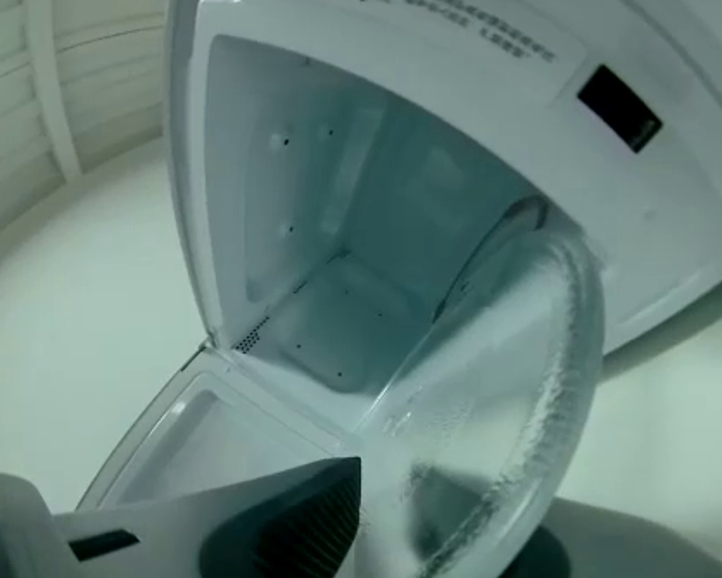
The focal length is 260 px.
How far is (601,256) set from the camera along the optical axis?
0.066m

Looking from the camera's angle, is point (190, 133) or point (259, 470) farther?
point (259, 470)

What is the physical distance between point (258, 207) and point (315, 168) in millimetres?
86

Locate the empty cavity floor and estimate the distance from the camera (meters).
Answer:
(335, 328), 0.365 meters

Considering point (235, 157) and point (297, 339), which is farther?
point (297, 339)

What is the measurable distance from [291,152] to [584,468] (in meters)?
0.293

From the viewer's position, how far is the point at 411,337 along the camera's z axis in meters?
0.387

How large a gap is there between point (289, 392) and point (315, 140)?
0.861ft

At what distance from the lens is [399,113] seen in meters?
0.300

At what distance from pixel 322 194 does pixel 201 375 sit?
25.3cm

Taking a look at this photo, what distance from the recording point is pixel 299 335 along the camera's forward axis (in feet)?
1.094

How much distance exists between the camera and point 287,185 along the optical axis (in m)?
0.253

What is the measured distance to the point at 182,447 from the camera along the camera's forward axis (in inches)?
8.54

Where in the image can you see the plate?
(498, 399)

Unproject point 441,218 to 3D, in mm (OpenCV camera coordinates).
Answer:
(110, -102, 357)

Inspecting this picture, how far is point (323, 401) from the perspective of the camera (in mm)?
281

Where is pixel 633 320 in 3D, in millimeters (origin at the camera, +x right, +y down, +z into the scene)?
(97, 7, 65)

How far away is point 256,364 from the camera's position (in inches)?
11.11

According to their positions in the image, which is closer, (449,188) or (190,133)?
(190,133)
